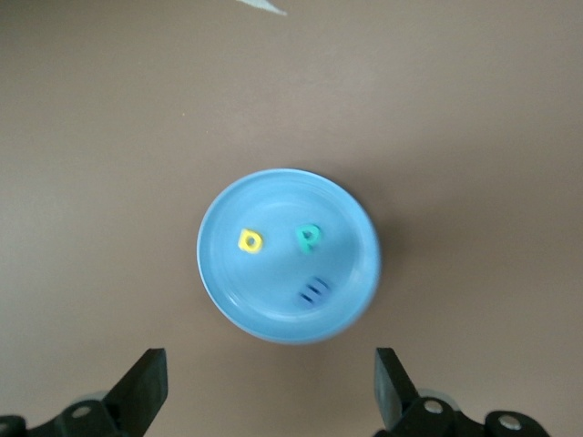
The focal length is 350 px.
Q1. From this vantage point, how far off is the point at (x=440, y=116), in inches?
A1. 13.9 in

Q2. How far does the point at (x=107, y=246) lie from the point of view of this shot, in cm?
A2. 42.3 cm

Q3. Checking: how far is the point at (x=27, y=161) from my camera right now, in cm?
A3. 40.9 cm

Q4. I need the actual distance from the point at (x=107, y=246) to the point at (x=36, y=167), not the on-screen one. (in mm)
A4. 122 mm

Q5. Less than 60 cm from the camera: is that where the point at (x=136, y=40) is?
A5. yep

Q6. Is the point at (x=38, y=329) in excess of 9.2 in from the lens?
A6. yep

